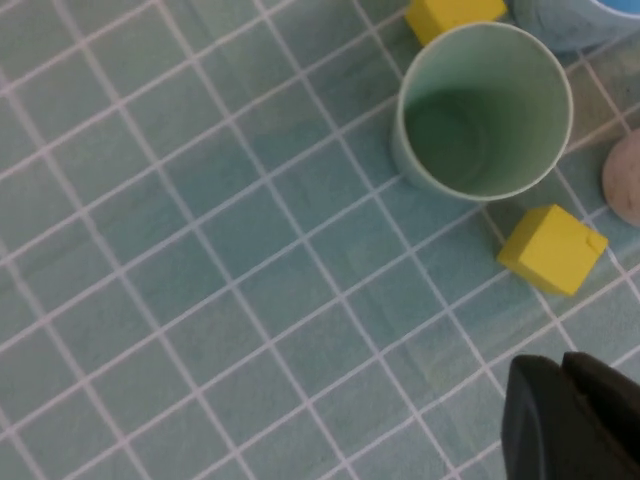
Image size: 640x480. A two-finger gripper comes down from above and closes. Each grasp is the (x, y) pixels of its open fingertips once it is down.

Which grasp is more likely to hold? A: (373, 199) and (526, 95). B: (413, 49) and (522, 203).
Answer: B

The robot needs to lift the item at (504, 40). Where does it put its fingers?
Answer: [[406, 53], [532, 195]]

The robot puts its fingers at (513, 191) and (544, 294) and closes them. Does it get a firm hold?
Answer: No

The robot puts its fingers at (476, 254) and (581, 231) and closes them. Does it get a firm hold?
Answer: No

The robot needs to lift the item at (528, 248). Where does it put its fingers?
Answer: [[499, 308], [576, 191]]

